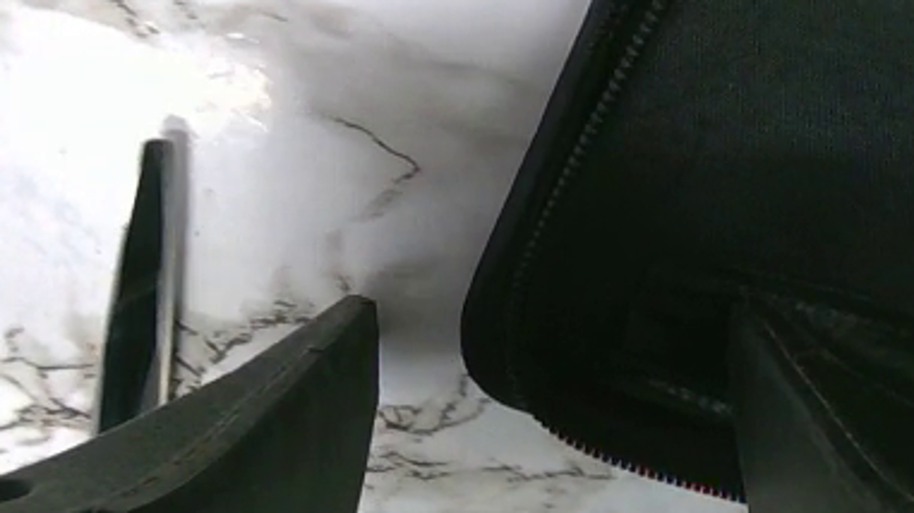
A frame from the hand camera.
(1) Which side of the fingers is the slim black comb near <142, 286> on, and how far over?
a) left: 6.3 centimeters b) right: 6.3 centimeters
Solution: a
